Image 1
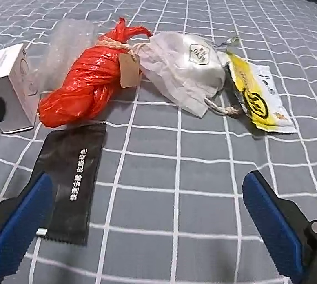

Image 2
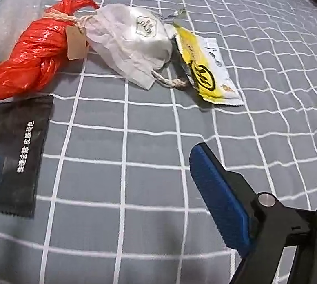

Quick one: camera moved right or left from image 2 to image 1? left
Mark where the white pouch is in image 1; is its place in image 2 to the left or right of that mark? left
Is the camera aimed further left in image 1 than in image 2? yes
